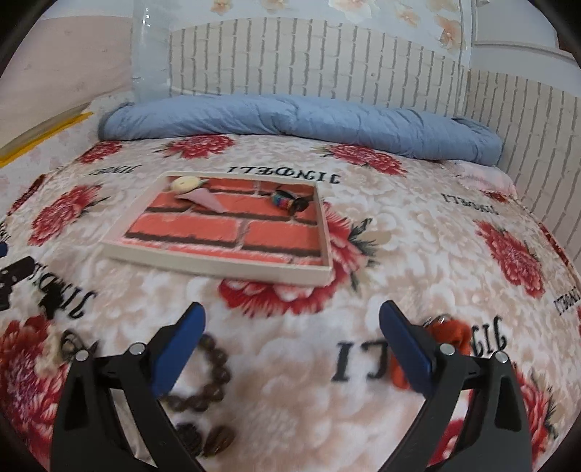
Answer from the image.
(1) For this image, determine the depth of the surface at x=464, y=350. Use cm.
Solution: around 14.3 centimeters
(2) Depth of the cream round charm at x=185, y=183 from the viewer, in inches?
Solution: around 14.4 inches
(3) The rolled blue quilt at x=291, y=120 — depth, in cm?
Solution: around 74.8 centimeters
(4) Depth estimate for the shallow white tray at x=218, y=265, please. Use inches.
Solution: around 9.9 inches
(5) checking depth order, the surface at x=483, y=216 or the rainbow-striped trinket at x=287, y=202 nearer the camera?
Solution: the rainbow-striped trinket at x=287, y=202
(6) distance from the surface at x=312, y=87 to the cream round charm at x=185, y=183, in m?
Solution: around 1.000 meters
